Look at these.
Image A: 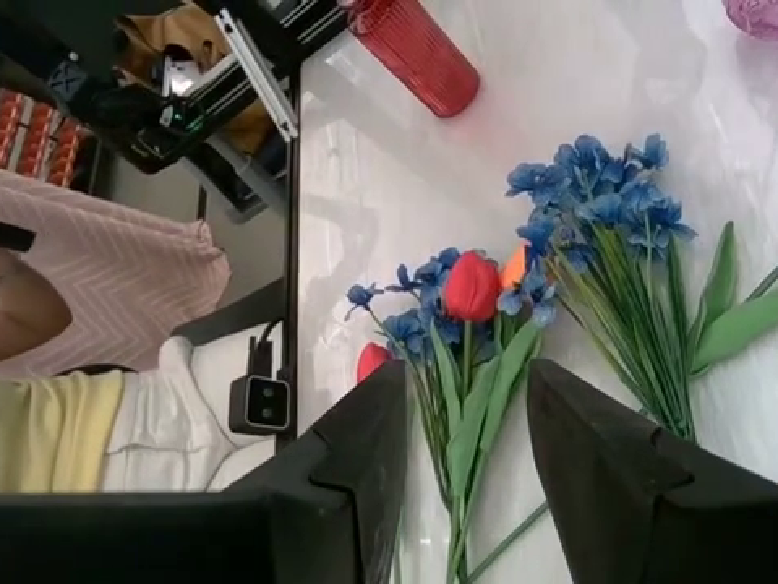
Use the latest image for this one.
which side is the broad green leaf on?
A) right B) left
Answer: A) right
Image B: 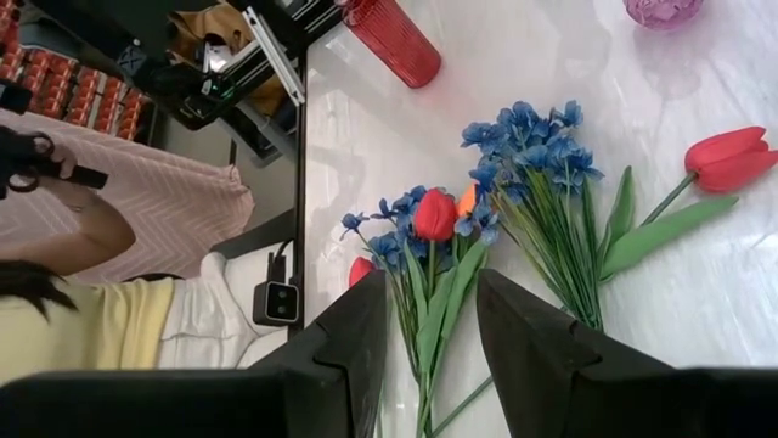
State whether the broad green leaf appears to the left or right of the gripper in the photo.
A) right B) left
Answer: A) right
